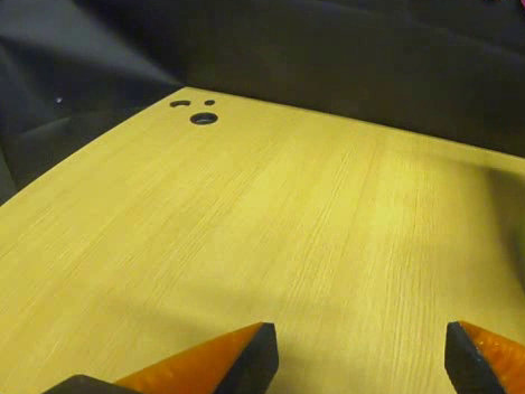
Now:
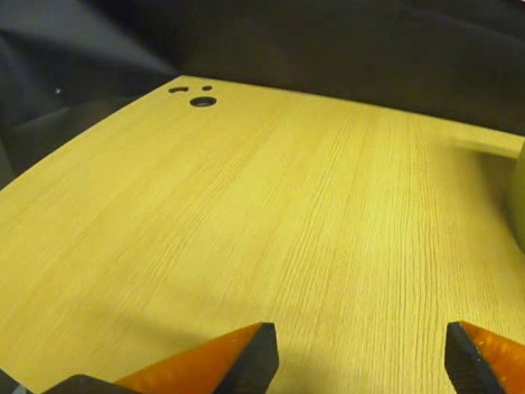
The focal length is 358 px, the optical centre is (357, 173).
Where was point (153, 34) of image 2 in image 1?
[155, 44]
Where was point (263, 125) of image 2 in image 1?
[265, 147]
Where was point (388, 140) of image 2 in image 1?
[397, 165]
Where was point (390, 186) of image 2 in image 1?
[394, 220]
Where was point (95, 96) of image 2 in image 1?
[97, 107]
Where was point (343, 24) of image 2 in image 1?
[352, 39]
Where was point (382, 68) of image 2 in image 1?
[392, 88]
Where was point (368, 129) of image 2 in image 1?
[376, 152]
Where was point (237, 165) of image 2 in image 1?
[235, 193]
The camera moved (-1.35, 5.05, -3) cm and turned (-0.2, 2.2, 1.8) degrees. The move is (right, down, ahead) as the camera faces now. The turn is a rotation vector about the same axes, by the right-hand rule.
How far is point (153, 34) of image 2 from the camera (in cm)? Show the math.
In image 1: (155, 44)
Lens distortion: too large to triangulate
Depth by eye ≈ 65.4 cm
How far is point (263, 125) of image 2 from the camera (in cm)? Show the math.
In image 1: (265, 147)
Lens distortion: too large to triangulate
Depth by eye ≈ 62.7 cm
